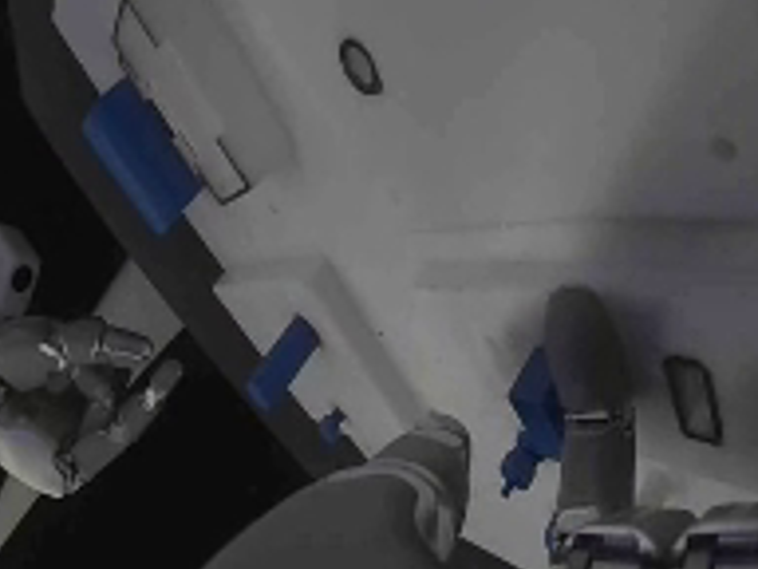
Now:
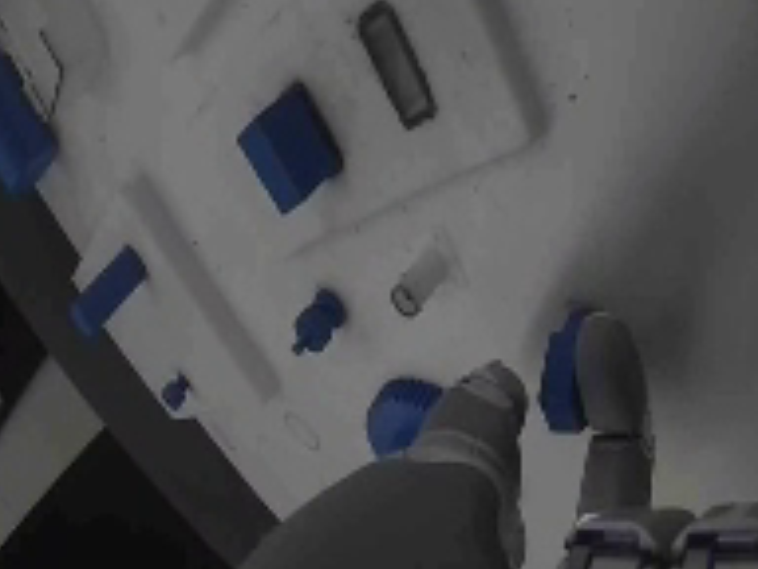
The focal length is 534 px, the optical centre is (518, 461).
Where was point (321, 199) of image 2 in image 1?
hidden
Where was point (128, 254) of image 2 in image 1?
[301, 324]
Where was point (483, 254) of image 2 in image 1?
[712, 497]
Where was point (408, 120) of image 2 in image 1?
[688, 432]
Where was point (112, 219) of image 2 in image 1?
[285, 291]
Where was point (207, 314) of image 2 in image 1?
[388, 395]
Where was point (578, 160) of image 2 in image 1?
out of view
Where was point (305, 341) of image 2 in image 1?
[514, 484]
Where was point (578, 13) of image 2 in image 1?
out of view
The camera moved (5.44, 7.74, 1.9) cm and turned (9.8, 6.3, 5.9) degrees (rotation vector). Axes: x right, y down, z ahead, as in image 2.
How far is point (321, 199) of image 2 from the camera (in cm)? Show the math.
In image 1: hidden, so can't triangulate
Depth by eye ≈ 14.4 cm
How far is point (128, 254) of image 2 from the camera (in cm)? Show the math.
In image 1: (301, 324)
Lens distortion: too large to triangulate
Depth by eye ≈ 20.1 cm
